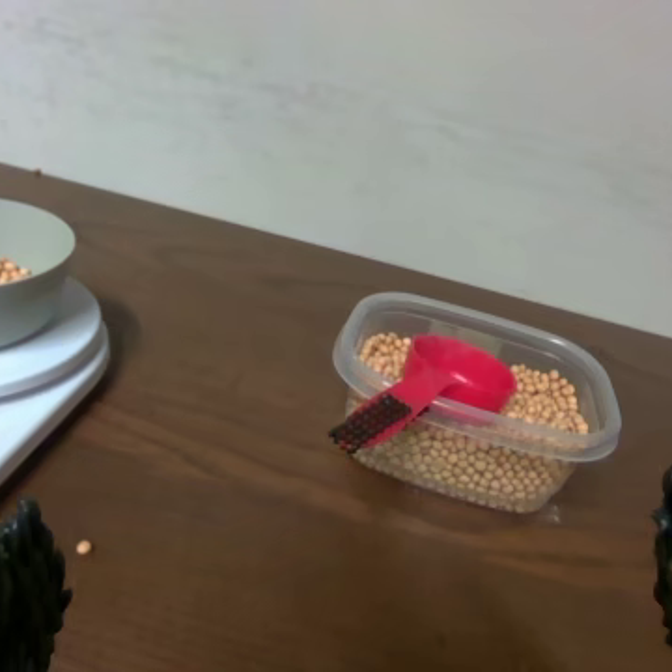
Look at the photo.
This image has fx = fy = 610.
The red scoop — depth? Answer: 34.9 centimeters
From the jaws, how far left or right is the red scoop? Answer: right 6.2 centimeters
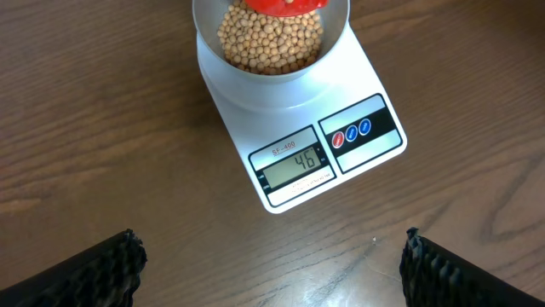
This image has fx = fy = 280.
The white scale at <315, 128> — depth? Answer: 25.9 centimeters
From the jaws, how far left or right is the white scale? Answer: right 3.8 centimeters
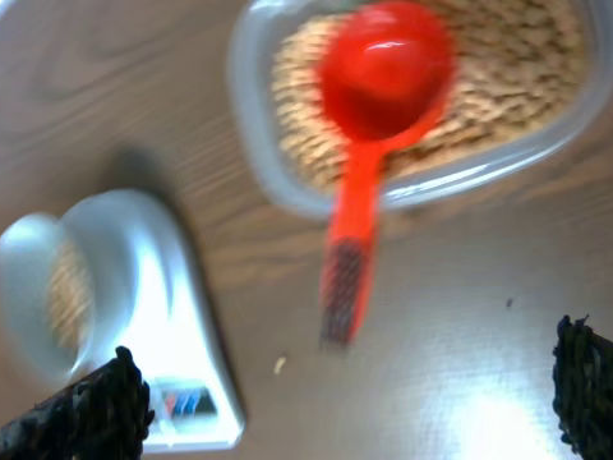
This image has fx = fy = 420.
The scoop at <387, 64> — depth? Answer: 19.3 centimeters
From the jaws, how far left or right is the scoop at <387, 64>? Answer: right 2.4 centimeters
